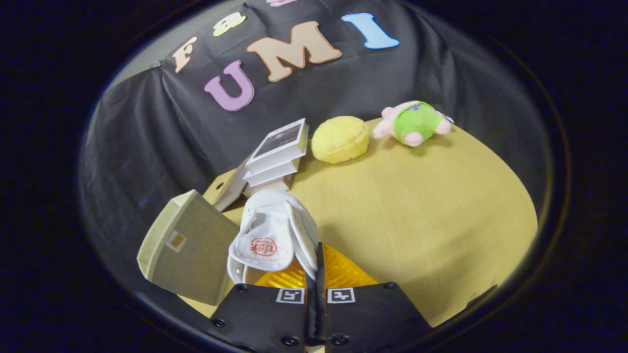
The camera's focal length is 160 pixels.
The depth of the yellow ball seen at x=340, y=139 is 0.38 metres.
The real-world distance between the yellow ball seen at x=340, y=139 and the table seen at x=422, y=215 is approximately 0.27 metres.
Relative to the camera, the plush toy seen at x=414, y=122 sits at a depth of 0.30 metres.
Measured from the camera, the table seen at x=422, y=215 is 0.22 metres away.
